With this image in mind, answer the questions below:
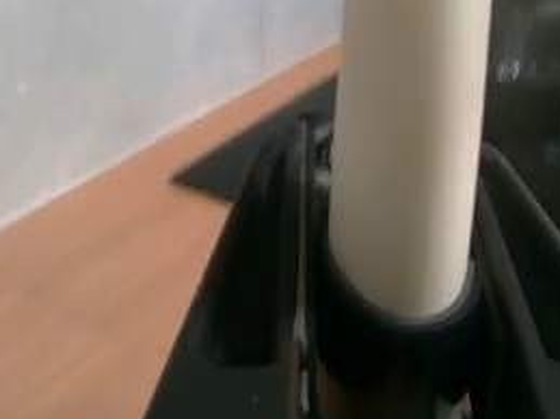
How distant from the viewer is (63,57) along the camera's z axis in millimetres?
634

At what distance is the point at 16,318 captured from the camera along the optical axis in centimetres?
53.1

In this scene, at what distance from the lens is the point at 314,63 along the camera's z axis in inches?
37.29

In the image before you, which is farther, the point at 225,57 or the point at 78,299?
the point at 225,57

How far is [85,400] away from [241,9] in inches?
20.67

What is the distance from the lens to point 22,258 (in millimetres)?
594

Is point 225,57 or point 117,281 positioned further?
point 225,57

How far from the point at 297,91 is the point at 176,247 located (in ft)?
1.134

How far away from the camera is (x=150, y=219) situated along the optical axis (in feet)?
2.129

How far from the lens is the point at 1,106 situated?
594 mm

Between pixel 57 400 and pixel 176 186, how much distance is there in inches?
10.91

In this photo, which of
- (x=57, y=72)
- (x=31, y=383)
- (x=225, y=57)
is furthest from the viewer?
(x=225, y=57)

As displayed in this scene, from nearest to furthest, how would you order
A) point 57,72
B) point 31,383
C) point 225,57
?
point 31,383, point 57,72, point 225,57

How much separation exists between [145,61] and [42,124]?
139 millimetres

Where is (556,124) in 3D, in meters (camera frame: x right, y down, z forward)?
(0.317, -0.098, 0.776)

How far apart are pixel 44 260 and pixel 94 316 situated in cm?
8.9

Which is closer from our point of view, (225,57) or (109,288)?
(109,288)

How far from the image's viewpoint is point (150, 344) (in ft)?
1.675

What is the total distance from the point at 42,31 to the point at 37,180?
0.137 m

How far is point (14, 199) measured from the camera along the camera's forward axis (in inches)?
25.07

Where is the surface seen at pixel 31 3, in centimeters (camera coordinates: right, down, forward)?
(-20.4, -17.1, 58.3)

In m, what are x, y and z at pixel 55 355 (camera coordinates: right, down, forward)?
(-0.155, 0.101, 0.499)

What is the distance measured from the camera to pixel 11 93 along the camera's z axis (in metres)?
0.600
